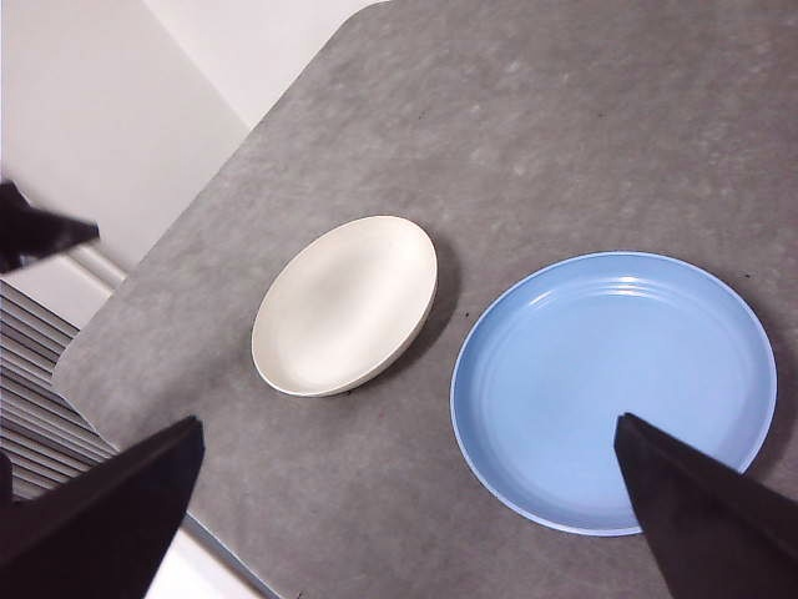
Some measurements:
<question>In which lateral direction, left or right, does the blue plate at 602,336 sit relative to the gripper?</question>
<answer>right</answer>
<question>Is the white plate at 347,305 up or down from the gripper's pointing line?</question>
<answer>down</answer>
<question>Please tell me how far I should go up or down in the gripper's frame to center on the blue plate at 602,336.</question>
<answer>down 9.8 centimetres</answer>
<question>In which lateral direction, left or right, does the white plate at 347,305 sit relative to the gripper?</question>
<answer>left</answer>
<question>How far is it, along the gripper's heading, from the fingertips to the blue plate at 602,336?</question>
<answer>approximately 25.8 centimetres</answer>
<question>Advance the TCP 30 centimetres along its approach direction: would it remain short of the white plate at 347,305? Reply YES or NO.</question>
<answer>YES</answer>
